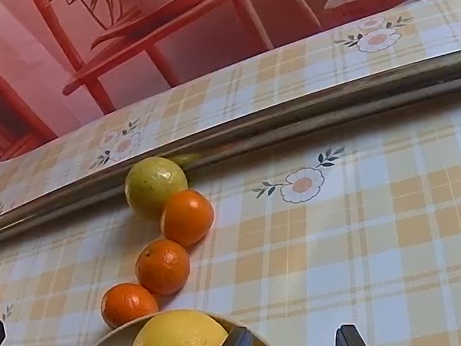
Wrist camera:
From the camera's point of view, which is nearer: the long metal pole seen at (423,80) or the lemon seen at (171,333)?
The lemon is closest.
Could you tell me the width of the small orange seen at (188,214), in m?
Something like 0.035 m.
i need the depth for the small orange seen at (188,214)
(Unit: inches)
About 12.2 in from the camera.
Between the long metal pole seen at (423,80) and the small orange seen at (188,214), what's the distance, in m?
Roughly 0.181 m in a straight line.
